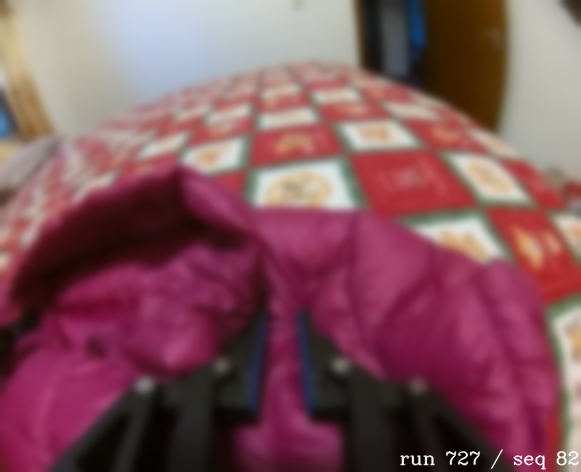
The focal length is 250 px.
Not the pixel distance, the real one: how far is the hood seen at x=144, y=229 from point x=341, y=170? The hood seen at x=144, y=229 and point x=341, y=170 sit about 16.4 cm from each other.
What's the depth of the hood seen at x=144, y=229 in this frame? The distance between the lens and the hood seen at x=144, y=229 is 12.7 cm.
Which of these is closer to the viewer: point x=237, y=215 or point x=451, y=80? From the camera's viewpoint, the closer of point x=237, y=215 and point x=451, y=80 is point x=237, y=215.
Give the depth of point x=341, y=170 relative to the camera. In camera coordinates, point x=341, y=170 has a depth of 21.4 cm.
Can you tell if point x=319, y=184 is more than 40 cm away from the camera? no
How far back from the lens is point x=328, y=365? The z-distance from the camera to point x=328, y=365 is 7.0 cm.
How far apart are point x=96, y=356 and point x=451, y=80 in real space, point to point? Point x=96, y=356 and point x=451, y=80 sit about 256.0 cm from each other.
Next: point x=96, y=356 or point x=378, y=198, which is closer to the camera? In the comparison between point x=96, y=356 and point x=378, y=198, the closer to the camera is point x=96, y=356.
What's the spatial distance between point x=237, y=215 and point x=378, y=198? The Euclidean distance from point x=237, y=215 to point x=378, y=198 measures 11.7 cm.
